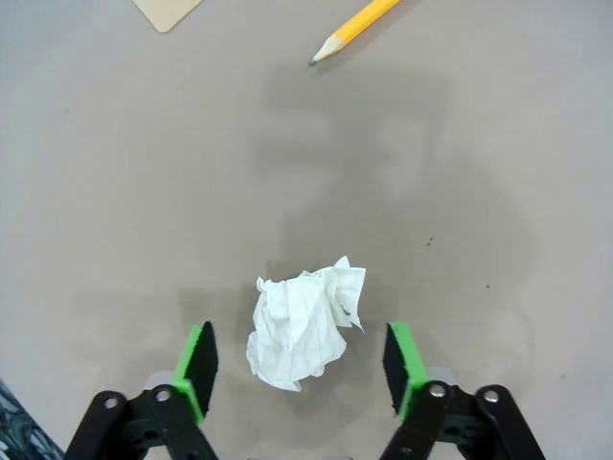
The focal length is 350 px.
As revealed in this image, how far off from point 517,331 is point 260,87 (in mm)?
169

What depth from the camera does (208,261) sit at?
0.529ft

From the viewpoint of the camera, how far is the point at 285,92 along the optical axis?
13.9 centimetres

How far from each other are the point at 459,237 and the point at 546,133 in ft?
0.214

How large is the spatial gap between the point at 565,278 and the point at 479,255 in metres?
0.054

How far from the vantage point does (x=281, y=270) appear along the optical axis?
158 millimetres

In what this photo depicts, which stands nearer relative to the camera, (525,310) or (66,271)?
(525,310)

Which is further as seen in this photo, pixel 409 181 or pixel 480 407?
pixel 409 181

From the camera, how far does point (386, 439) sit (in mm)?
174

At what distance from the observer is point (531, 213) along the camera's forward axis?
0.136m

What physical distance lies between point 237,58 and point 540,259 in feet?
0.551

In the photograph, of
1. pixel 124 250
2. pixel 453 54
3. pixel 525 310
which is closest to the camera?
pixel 453 54

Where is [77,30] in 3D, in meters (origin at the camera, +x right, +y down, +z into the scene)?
(-0.132, -0.120, 0.142)

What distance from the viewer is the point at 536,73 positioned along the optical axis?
0.121 m

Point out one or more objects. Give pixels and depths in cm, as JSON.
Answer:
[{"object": "wad", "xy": [306, 331], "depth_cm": 13.0}]

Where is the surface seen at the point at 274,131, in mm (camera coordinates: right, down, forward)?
(-14, -46, 144)

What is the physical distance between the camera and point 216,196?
0.154 m

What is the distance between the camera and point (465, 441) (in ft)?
0.273
